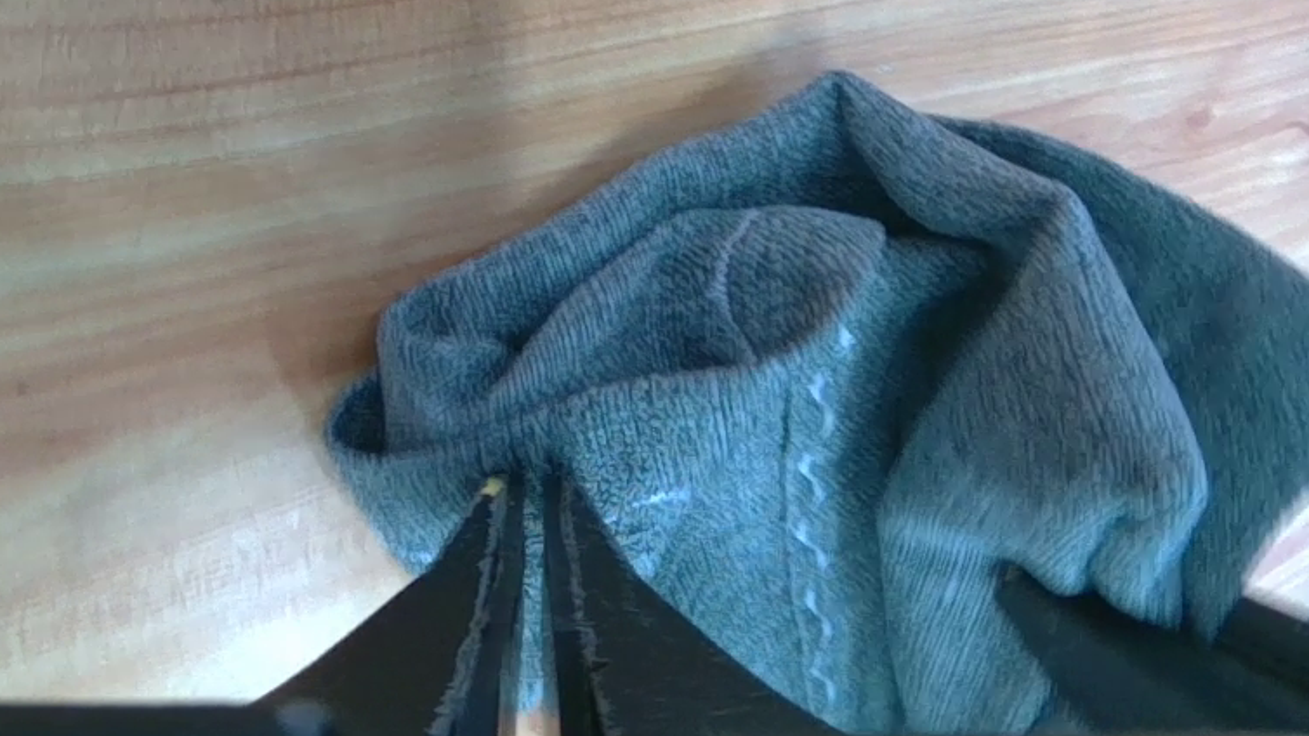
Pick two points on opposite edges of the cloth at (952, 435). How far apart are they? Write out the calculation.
Real span ≈ 10.9 cm
Endpoints: (481, 256), (1258, 551)
Span in pixels = √((1258 - 481)² + (551 - 256)²) = 831 px
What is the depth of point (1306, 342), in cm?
14.0
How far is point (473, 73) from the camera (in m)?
0.14
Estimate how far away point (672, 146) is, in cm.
16.2
